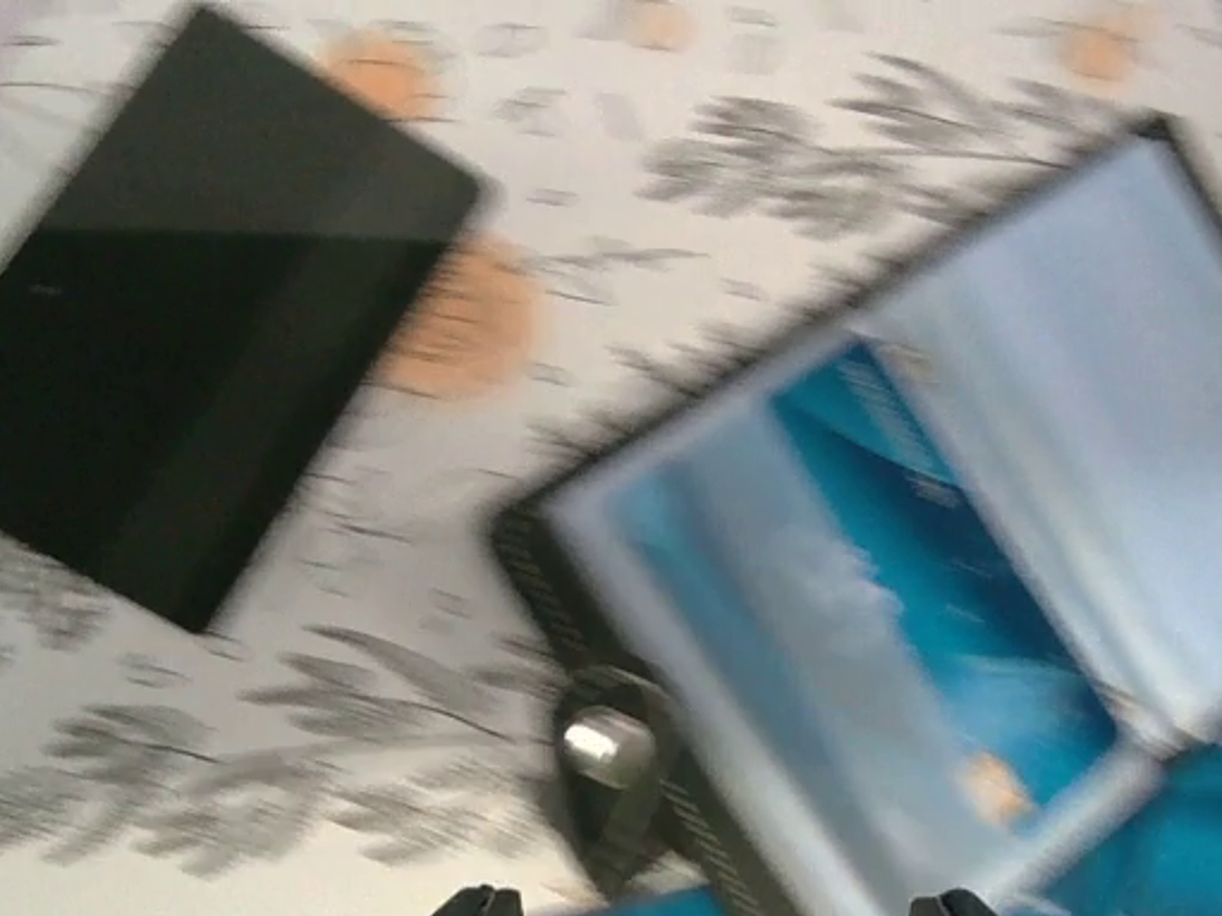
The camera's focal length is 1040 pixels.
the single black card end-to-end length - 84 millimeters
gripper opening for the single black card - 51 millimeters
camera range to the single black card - 155 millimeters
